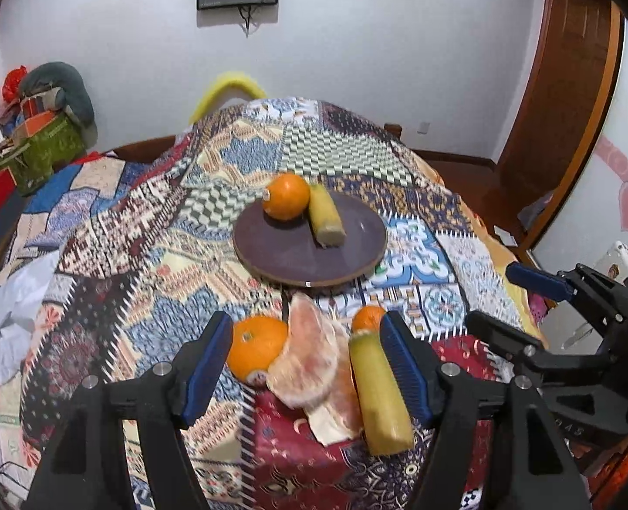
estimated depth of the spot at 274,61: 113.0 centimetres
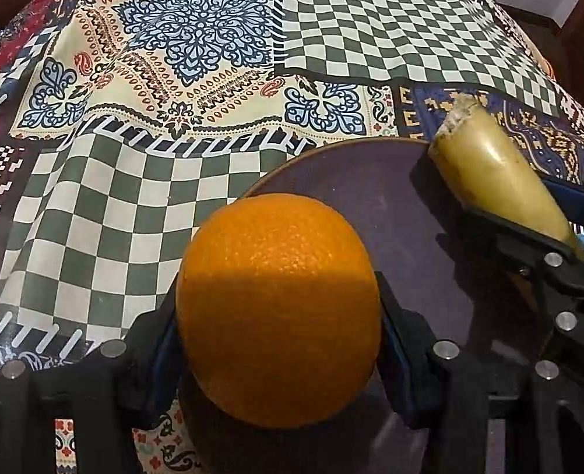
estimated depth of the spot at 400,124: 20.4 centimetres
